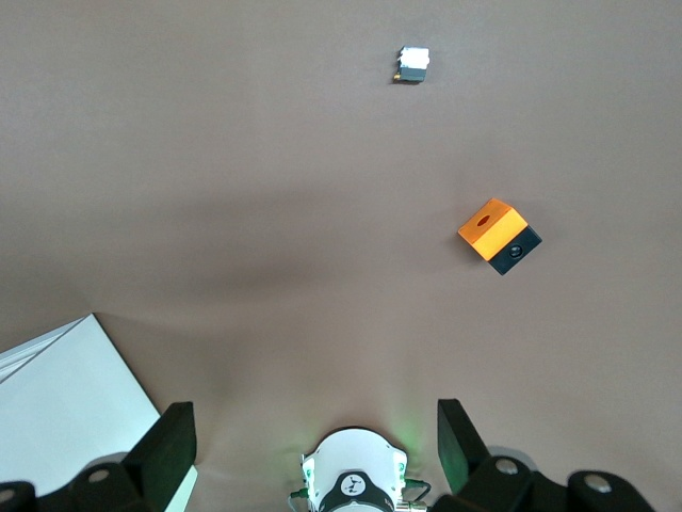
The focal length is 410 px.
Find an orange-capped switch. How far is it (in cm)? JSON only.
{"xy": [496, 232], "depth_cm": 54.4}
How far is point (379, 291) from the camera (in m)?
0.650
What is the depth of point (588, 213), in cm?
61.3
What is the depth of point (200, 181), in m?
0.593
